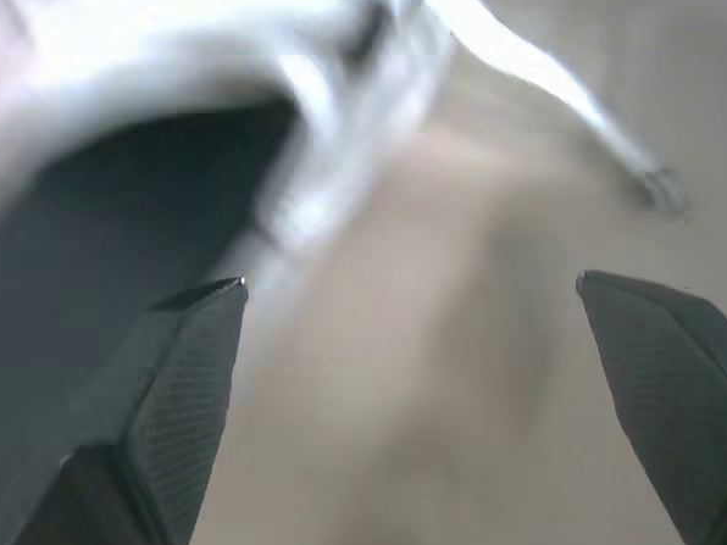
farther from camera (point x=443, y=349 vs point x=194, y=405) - Point x=443, y=349.
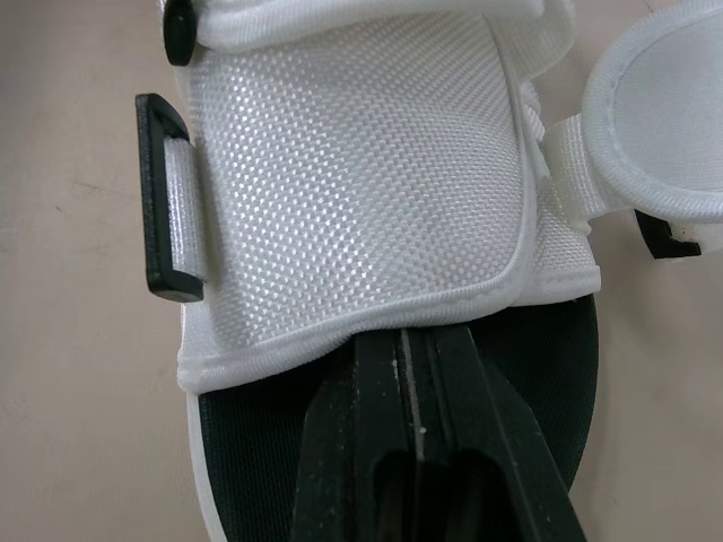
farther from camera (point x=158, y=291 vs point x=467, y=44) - Point x=467, y=44.
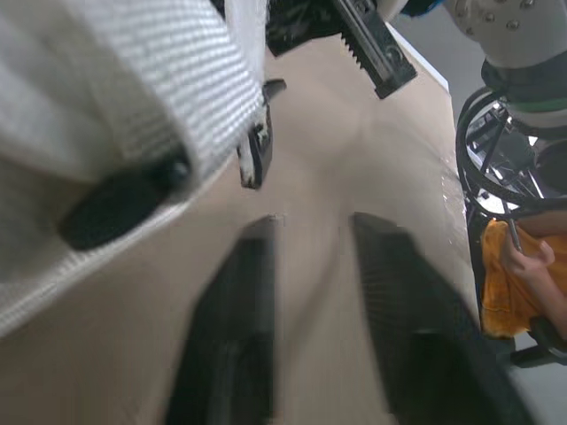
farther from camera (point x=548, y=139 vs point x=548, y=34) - Point x=548, y=139.
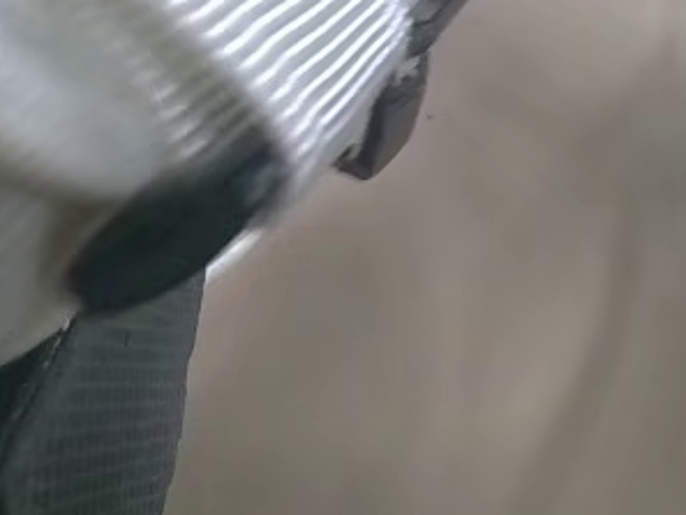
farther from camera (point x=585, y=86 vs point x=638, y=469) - Point x=585, y=86.
